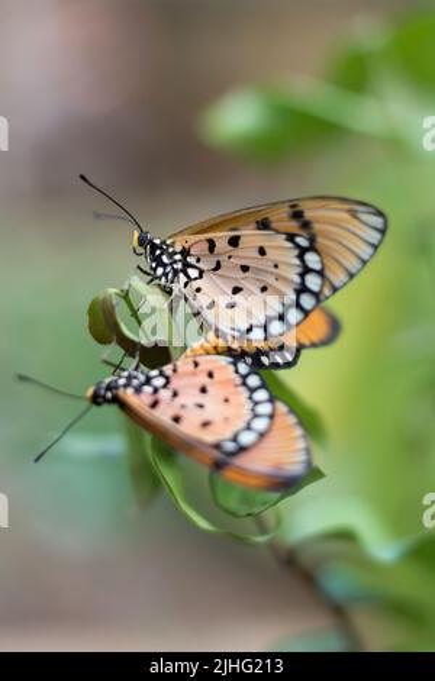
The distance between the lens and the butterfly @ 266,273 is 215 millimetres.
